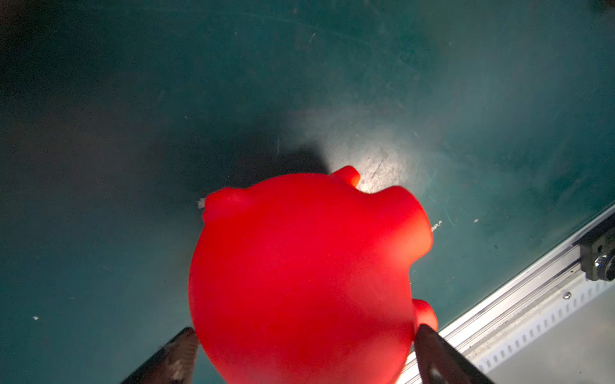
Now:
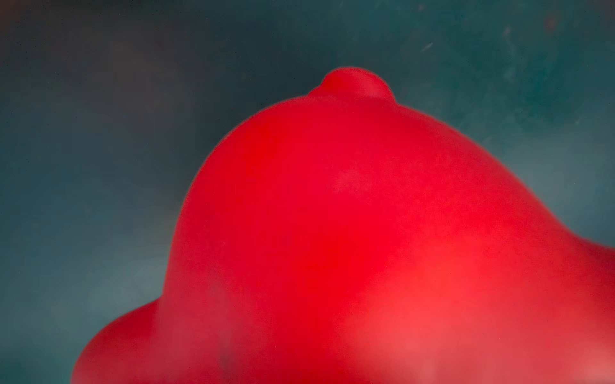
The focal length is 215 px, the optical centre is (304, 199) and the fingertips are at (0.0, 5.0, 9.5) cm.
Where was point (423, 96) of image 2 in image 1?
[326, 73]
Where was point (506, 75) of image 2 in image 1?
[381, 30]
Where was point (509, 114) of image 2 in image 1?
[396, 58]
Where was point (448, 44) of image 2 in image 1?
[327, 27]
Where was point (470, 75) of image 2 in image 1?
[353, 43]
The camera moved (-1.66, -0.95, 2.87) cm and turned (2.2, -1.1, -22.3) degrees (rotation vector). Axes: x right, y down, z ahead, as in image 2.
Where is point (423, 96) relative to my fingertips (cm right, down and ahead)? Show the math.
In image 1: (326, 73)
Lens distortion: small, but non-square pixels can throw off triangulation
Depth ~ 10.5 cm
Right of the camera ~ 5.8 cm
Down from the camera ~ -4.7 cm
Offset = (right, down, depth) - fingertips = (5.8, -4.7, 10.5) - (0.0, 5.0, 9.5) = (5.8, -9.7, 1.0) cm
If I closed now, would that point be between the fingertips? no
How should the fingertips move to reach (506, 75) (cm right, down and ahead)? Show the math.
In image 1: (381, 30)
Lens distortion: small
Corrected for the turn = (381, 30) rotated by (-2.2, 1.1, 22.3) degrees = (440, 83)
Shift in x = 440 - 506 = -66 px
Pixels from centre = 440 - 304 = 136 px
Depth = (focal length * move right - pixels from centre * move ahead) / shift = (215 * (-1.66) - 136 * 2.87) / (-66) = (-356.9 - 390.32) / (-66) = -747.22 / (-66) = 11.3 cm
Right of the camera ~ 10.6 cm
Down from the camera ~ -6.1 cm
Offset = (right, down, depth) - fingertips = (10.6, -6.1, 11.3) - (0.0, 5.0, 9.5) = (10.6, -11.1, 1.8) cm
If I closed now, would that point be between the fingertips? no
